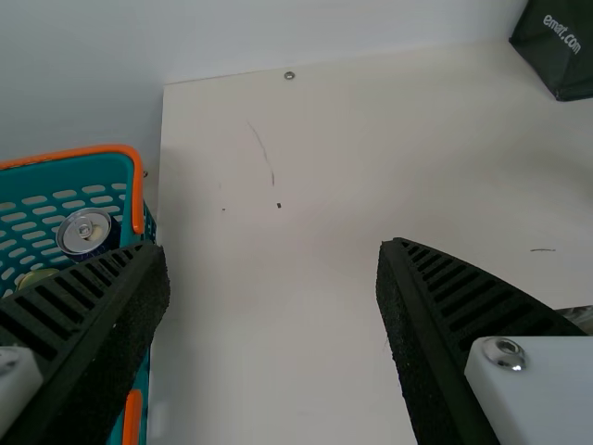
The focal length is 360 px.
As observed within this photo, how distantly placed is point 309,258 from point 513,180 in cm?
23.6

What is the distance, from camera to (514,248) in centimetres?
34.3

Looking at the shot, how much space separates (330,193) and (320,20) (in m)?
0.229

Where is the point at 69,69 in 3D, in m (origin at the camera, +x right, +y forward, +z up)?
(-0.287, 0.452, 0.187)

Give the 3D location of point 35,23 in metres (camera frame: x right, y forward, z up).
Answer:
(-0.294, 0.403, 0.217)

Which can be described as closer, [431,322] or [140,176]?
[431,322]

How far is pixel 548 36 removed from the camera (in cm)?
44.4

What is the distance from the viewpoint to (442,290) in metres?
0.092

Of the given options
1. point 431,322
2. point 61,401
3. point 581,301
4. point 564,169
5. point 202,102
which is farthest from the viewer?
point 202,102

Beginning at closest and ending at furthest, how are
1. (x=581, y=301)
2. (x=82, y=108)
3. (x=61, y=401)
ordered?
(x=61, y=401) → (x=581, y=301) → (x=82, y=108)

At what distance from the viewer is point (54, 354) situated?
0.235 ft

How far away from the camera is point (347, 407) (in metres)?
0.280

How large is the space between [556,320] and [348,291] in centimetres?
25.5

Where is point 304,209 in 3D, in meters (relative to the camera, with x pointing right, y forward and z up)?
(0.008, 0.377, 0.008)

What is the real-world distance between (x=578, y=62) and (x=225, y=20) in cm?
41.3

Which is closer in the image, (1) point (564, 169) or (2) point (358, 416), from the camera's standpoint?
(2) point (358, 416)

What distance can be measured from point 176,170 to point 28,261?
0.832 ft

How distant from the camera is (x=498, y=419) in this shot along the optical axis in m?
0.060

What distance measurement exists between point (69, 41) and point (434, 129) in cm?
44.3

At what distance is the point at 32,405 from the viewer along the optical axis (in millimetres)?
62

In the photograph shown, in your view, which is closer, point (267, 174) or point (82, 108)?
point (267, 174)

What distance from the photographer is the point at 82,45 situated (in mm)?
431

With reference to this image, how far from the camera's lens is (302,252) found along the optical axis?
1.151 ft
